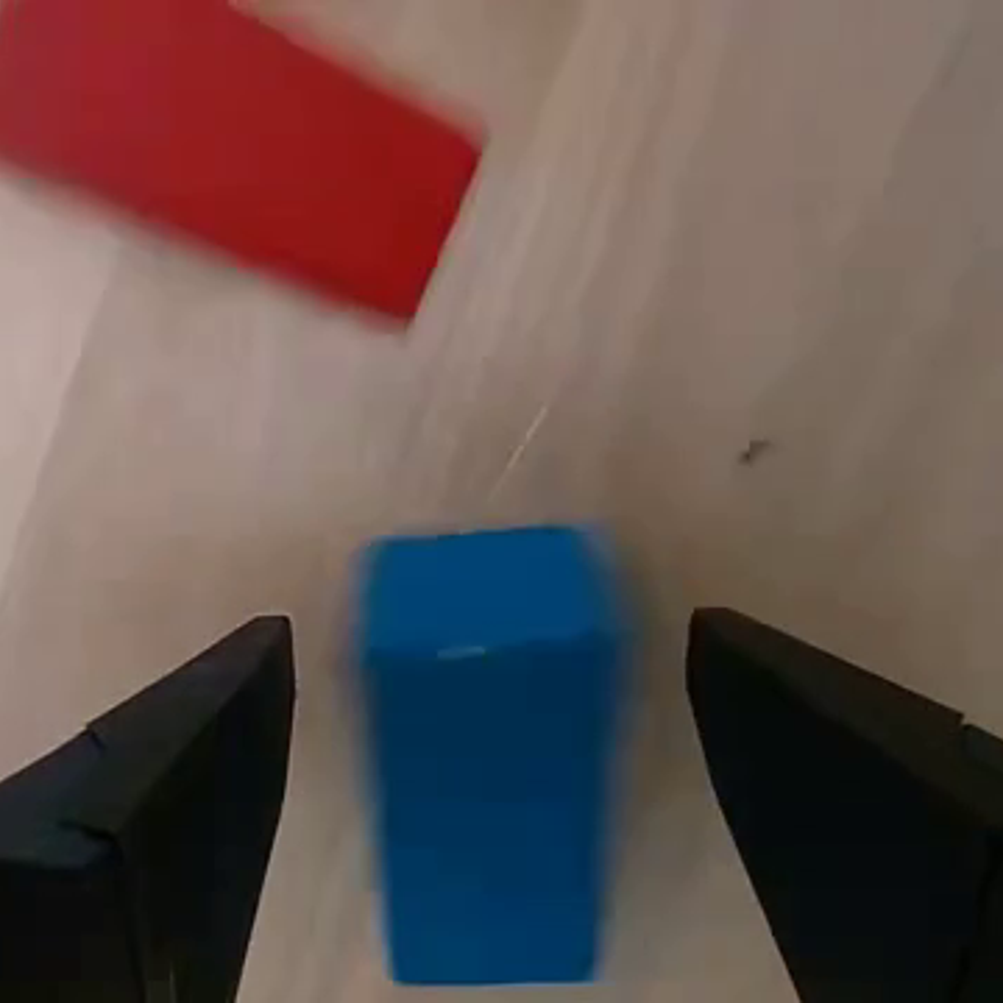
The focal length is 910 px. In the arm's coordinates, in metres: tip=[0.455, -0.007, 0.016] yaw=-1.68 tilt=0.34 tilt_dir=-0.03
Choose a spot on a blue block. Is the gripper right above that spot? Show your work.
Blue block: pixel (483, 750)
Spot straight below the gripper: (483, 668)
Offset right in the image ≈ 0.000 m
Offset up in the image ≈ -0.008 m
Image right, in the arm's axes = (cos(yaw), sin(yaw)) = (cos(-1.68), sin(-1.68)) = (-0.109, -0.994)
Image up, in the arm's axes = (-sin(yaw), cos(yaw)) = (0.994, -0.109)
Move = offset right × image right + offset up × image up = 0.000 × (-0.109, -0.994) + (-0.008) × (0.994, -0.109) = (-0.008, 0.001) m
New position = tip + move = (0.455, -0.007) + (-0.008, 0.001) = (0.447, -0.006) m
Length of the move = √((-0.008)² + 0.001²) = 0.008 m
Lined up (within 0.02 m)? 0.008 < 0.02, so yes
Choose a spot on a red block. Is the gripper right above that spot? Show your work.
Red block: pixel (221, 146)
Spot straight below the gripper: (483, 668)
Offset right in the image ≈ -0.031 m
Offset up in the image ≈ 0.064 m
Image right, in the arm's axes = (cos(yaw), sin(yaw)) = (cos(-1.68), sin(-1.68)) = (-0.109, -0.994)
Image up, in the arm's axes = (-sin(yaw), cos(yaw)) = (0.994, -0.109)
Move = offset right × image right + offset up × image up = -0.031 × (-0.109, -0.994) + 0.064 × (0.994, -0.109) = (0.067, 0.024) m
New position = tip + move = (0.455, -0.007) + (0.067, 0.024) = (0.522, 0.017) m
Length of the move = √(0.067² + 0.024²) = 0.071 m
Lined up (within 0.02 m)? 0.071 ≥ 0.02, so no
